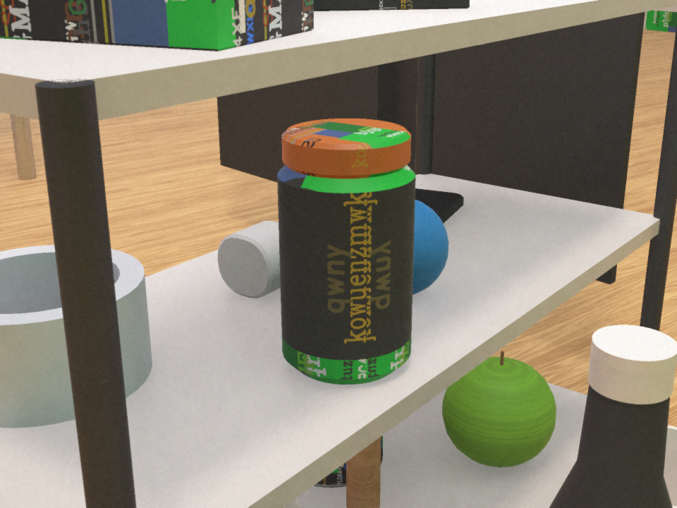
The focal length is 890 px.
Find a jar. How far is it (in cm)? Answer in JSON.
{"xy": [346, 248], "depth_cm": 38.4}
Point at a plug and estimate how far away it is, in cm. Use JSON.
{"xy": [251, 259], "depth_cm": 49.9}
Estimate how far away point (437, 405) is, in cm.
71.7
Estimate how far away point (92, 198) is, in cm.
23.2
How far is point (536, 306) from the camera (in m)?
0.498
